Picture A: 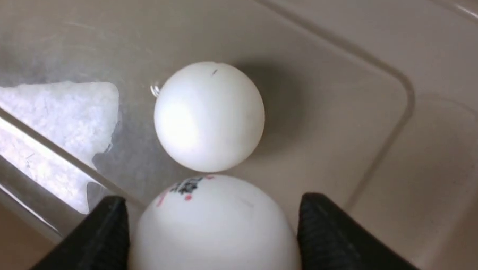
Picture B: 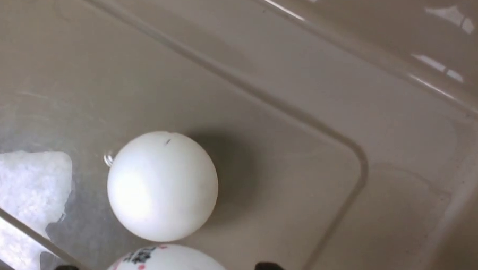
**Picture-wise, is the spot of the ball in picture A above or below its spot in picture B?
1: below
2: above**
2: above

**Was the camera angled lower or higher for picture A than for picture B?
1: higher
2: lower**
2: lower

